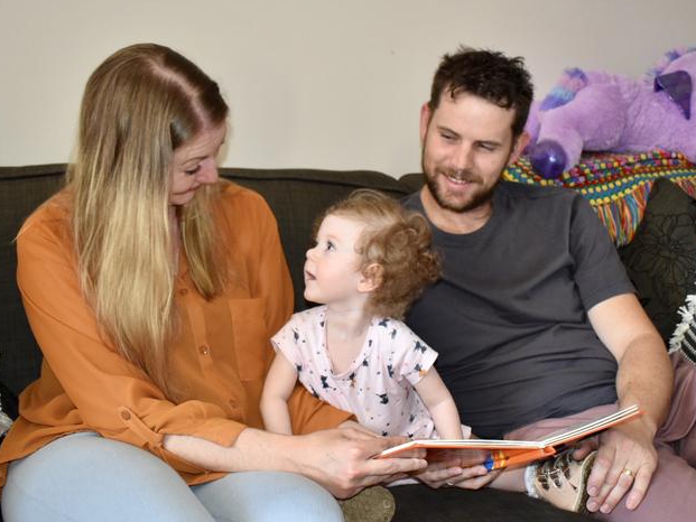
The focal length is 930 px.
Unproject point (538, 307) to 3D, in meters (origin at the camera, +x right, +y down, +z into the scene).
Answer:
(0.41, 0.10, 2.00)

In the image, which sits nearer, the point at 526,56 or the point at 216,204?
the point at 216,204

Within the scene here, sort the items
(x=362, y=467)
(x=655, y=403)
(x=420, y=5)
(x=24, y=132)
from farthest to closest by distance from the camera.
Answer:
(x=420, y=5) → (x=24, y=132) → (x=655, y=403) → (x=362, y=467)

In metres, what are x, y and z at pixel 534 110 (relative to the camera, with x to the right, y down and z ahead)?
(0.53, -0.43, 2.62)

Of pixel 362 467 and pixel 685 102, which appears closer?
pixel 362 467

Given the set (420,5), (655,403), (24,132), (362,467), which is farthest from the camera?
(420,5)

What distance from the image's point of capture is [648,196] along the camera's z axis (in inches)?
93.9

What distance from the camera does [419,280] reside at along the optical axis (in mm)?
1858

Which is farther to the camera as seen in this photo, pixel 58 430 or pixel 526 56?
pixel 526 56

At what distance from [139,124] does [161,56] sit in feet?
0.44

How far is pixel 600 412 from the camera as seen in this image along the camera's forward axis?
6.15 ft

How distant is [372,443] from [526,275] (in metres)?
0.63

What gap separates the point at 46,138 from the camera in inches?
88.5

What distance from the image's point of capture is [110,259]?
5.22ft

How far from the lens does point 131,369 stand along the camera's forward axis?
159 centimetres

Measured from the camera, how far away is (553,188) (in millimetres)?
2128

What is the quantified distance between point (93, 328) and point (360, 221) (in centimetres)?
54

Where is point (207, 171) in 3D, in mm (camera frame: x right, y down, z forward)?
(-251, -160, 1666)

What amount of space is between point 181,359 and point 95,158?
0.39m

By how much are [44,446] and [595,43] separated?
2123 mm

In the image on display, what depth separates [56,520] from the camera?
141 centimetres

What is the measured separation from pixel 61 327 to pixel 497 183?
982mm

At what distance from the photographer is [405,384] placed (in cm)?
186
